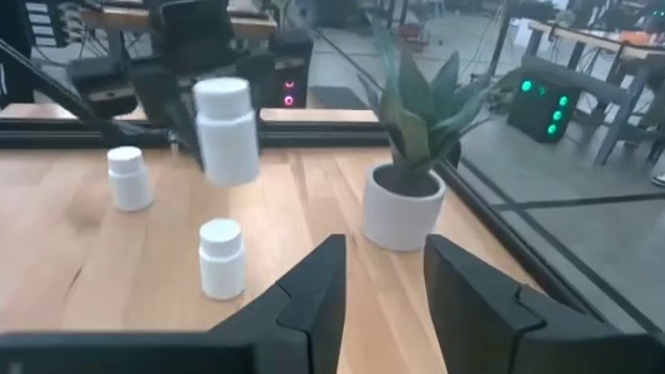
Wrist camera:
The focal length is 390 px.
I want the depth gap: how far behind pixel (99, 62) is pixel (648, 303) in centimetres? No need to be exact.
Answer: 142 centimeters
What depth does the camera see pixel (397, 78) at in centimetres? No need to be exact.
Answer: 39 centimeters
How far is pixel (391, 366) from where the picture was taken in centimetres? No need to be exact.
Answer: 33 centimeters
In three-dimensional space, how far apart are pixel (99, 62) and pixel (648, 303) in centimetres? No need to be exact.
Answer: 225 centimeters
